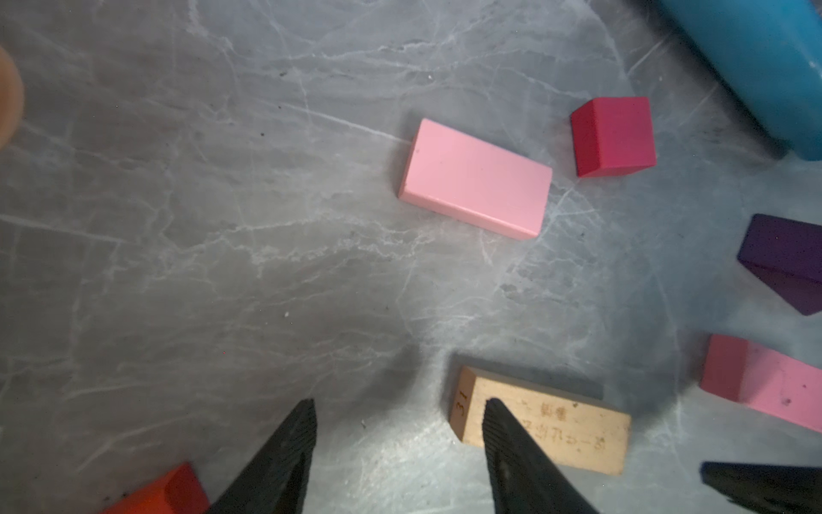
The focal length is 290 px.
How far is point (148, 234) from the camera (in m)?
0.109
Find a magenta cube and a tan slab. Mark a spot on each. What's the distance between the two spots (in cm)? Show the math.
Magenta cube: pixel (611, 135), depth ≈ 12.9 cm
Tan slab: pixel (551, 427), depth ≈ 11.9 cm
Offset in the image plane ≈ 12.1 cm
Depth offset = 12.9 - 11.9 = 1.0 cm
Straight-line distance = sqrt(offset in the image plane^2 + depth offset^2) = sqrt(12.1^2 + 1.0^2) = 12.1 cm
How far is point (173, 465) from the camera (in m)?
0.107
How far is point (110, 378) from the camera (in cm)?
10.5
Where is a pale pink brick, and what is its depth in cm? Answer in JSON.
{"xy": [475, 178], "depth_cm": 11.7}
